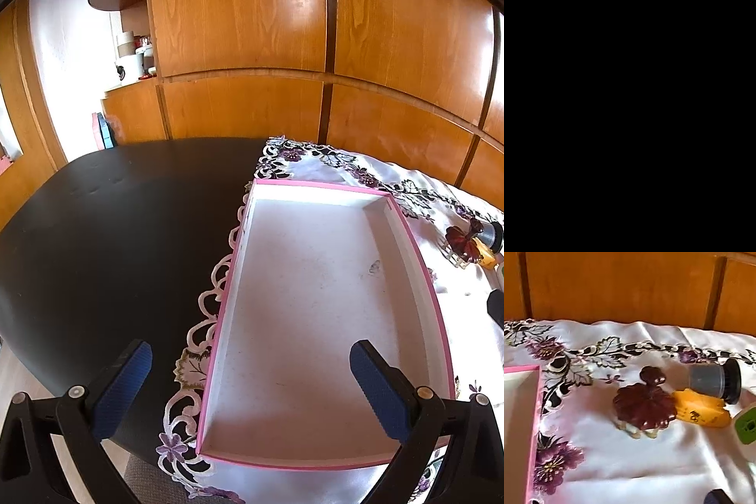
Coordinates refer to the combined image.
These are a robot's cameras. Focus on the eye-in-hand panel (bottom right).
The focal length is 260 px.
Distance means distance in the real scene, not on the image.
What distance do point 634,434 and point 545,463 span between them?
0.093 m

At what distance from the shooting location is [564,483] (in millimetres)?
209

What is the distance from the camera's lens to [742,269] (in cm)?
48.0

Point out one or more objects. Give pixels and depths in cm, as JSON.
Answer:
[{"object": "grey cap", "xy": [717, 379], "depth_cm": 30.3}, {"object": "yellow block", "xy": [700, 411], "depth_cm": 28.0}]

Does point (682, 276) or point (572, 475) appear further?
point (682, 276)

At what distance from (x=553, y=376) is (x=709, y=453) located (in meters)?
0.213

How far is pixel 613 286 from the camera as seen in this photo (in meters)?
0.498

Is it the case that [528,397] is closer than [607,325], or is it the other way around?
[528,397]

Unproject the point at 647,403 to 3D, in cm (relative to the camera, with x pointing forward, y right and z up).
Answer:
(25.3, 1.7, -2.4)

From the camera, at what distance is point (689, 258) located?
0.471 meters

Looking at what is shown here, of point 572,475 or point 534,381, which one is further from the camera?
point 534,381

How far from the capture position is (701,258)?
18.56 inches

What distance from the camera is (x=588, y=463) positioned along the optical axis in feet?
0.748

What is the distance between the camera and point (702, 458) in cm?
24.7

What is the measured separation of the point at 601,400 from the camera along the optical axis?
0.982 ft

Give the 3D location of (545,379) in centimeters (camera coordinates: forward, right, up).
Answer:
(32.9, -10.8, 0.0)

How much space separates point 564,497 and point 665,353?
269 mm

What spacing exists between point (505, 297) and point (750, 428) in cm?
50.0
